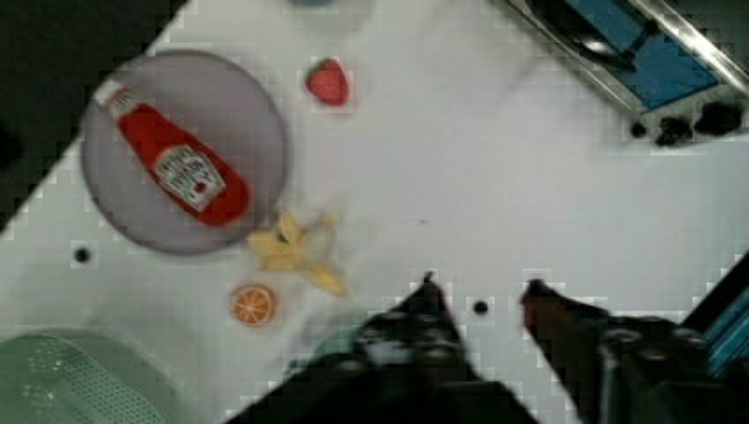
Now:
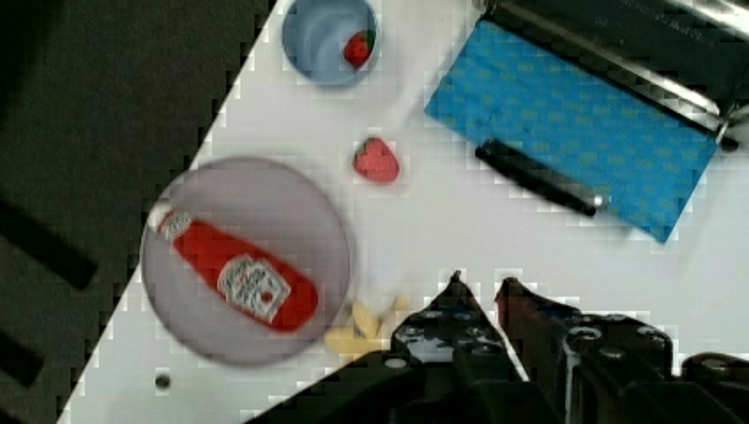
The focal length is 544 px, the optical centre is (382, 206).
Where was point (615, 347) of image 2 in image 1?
on the gripper
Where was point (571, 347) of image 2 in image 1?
on the gripper
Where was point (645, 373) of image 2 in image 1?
on the gripper
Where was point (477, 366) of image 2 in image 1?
on the gripper
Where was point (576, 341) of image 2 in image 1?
on the gripper
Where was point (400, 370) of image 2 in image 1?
on the gripper
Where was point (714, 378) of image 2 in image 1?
on the gripper
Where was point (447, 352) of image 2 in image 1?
on the gripper
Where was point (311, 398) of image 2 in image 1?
on the gripper
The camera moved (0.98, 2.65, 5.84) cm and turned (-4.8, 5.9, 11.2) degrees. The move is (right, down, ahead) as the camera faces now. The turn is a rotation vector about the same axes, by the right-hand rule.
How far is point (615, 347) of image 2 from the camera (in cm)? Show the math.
In image 1: it moves with the camera, so can't triangulate
Depth ≈ 12.1 cm
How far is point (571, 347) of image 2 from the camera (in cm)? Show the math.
In image 1: it moves with the camera, so can't triangulate
Depth ≈ 12.5 cm
